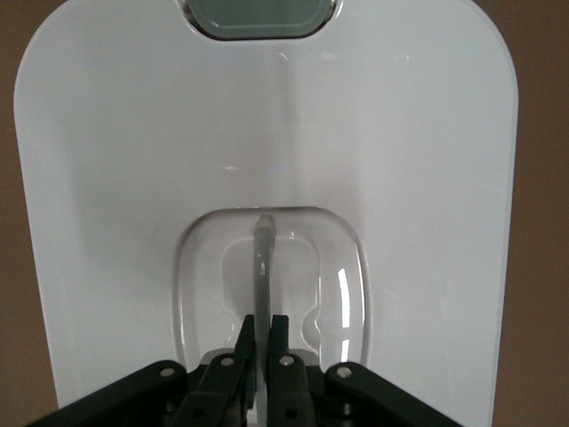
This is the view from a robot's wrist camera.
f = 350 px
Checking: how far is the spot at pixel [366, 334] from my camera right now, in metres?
Roughly 0.170 m.
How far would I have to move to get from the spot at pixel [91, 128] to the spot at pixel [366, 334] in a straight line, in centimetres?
Roughly 16.0 cm.
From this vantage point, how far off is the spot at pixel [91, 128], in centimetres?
Roughly 15.0 cm.
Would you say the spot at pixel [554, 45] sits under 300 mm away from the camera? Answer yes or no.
Yes.
